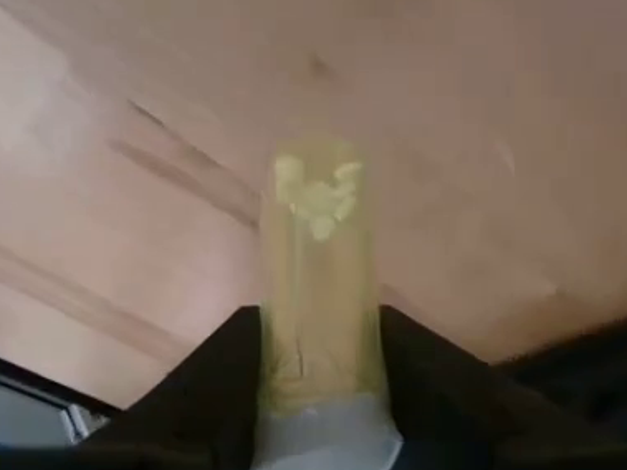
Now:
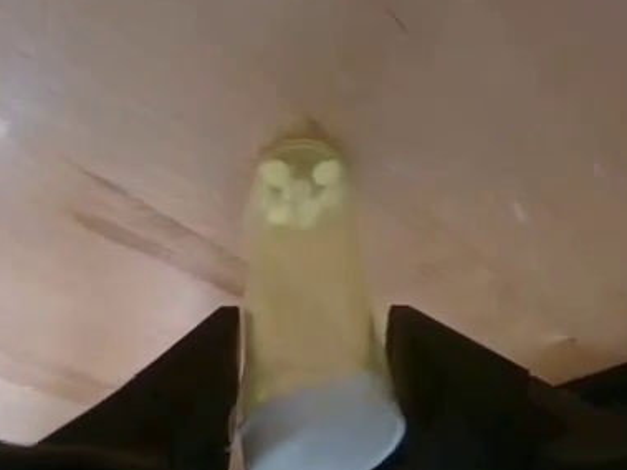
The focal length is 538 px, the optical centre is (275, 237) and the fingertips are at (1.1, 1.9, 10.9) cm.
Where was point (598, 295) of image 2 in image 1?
[578, 242]
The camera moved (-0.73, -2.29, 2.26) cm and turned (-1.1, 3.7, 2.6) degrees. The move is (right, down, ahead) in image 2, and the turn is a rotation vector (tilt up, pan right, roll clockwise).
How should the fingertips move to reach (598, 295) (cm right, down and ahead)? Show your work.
Same point in image 1: (578, 242)
Lens distortion: small
Corrected for the turn = (578, 242) rotated by (1.1, -3.7, -2.6) degrees = (534, 219)
Shift in y = 219 - 295 = -76 px
Pixels from centre = 219 - 237 = -18 px
Depth = (focal length × move down - pixels from centre × move ahead) / shift = (538 × (-2.29) - (-18) × 2.26) / (-76) = (-1232.02 - (-40.68)) / (-76) = -1191.34 / (-76) = 15.7 cm
Right of the camera = (x - centre x) × depth / focal length = (598 - 275) × 15.7 / 538 = 9.4 cm
Down from the camera = (y - centre y) × depth / focal length = (295 - 237) × 15.7 / 538 = 1.7 cm
Offset = (right, down, depth) - fingertips = (9.4, 1.7, 15.7) - (1.1, 1.9, 10.9) = (8.3, -0.2, 4.8) cm
Is that point where the fingertips would close? no
